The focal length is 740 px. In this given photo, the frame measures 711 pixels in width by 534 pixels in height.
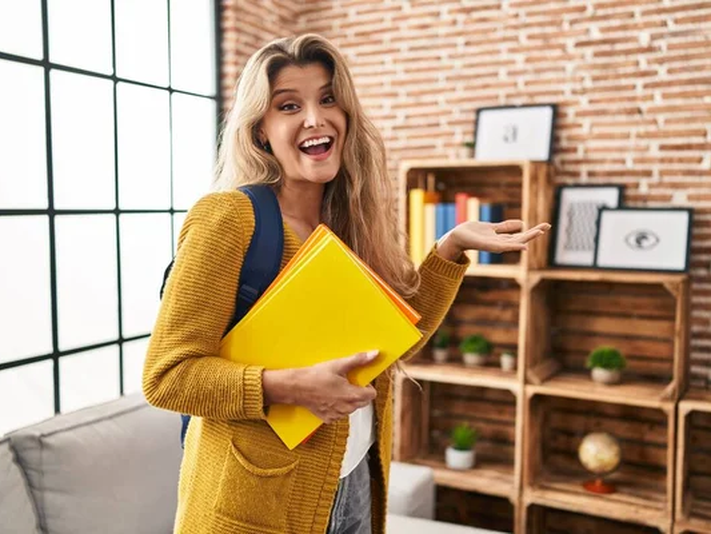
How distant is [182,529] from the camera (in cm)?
130

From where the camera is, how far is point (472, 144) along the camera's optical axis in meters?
3.66

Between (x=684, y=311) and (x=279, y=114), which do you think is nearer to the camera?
(x=279, y=114)

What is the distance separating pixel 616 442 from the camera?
131 inches

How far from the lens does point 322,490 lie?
1286 millimetres

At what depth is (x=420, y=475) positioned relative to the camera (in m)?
3.10

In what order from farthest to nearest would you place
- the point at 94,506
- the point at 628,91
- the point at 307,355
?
the point at 628,91 → the point at 94,506 → the point at 307,355

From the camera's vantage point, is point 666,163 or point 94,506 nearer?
point 94,506

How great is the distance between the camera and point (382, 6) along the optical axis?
3921mm

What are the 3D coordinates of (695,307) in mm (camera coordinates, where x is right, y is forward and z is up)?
(1517, 3325, -181)

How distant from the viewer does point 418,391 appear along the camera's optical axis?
12.7 ft

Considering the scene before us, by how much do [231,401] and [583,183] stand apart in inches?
108

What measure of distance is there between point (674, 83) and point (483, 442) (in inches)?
77.0

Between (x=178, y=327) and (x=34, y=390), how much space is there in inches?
74.5

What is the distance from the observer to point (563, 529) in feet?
12.1

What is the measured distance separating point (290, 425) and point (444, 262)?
1.70ft

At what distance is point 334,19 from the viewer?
13.3ft

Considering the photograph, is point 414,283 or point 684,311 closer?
point 414,283

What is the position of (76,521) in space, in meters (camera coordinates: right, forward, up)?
(-0.79, 2.08, -0.72)

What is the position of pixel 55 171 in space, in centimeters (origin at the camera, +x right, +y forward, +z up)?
(-114, 279, 36)

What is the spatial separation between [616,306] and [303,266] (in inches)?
105

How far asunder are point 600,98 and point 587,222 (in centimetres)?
58

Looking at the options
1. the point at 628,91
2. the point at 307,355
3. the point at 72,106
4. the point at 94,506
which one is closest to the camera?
the point at 307,355
